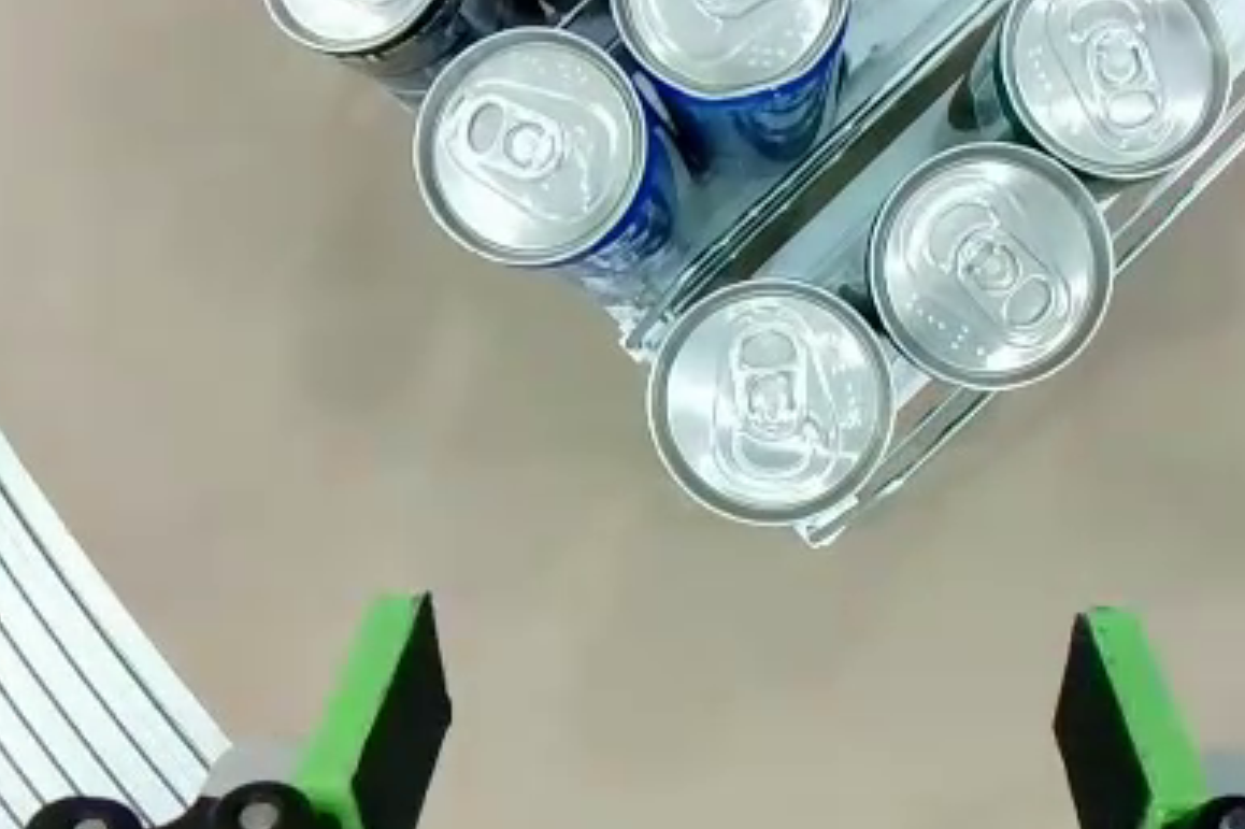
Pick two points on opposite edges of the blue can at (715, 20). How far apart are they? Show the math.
Physical size ≈ 4.9 cm
Endpoints: (617, 20), (846, 20)
Size in pixels = 846 - 617 = 229 px
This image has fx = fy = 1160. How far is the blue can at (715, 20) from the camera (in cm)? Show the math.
Depth = focal length · physical size / size in pixels = 1160 · 4.9 / 229 = 24.8 cm
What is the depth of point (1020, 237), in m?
0.235
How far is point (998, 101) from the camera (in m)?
0.250
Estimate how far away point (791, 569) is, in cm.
38.0
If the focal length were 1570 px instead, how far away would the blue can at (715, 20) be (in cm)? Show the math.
Depth = focal length · physical size / size in pixels = 1570 · 4.9 / 229 = 33.6 cm
